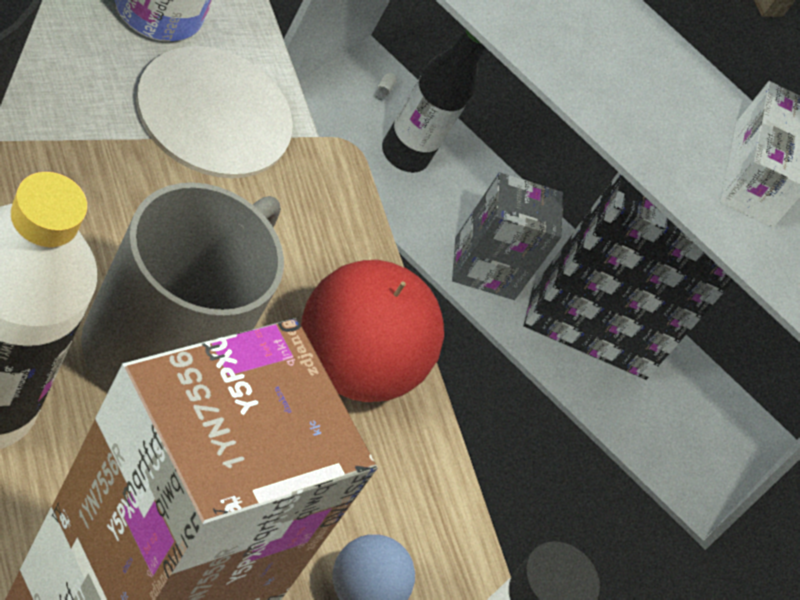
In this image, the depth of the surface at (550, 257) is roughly two hundred thirty-nine centimetres.
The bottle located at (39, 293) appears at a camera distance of eighty-nine centimetres.
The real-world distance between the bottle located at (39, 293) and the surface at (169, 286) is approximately eighteen centimetres.
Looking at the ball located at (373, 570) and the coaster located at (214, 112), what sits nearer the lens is the ball.
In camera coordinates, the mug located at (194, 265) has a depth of one hundred five centimetres.
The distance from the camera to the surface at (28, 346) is ninety-one centimetres.
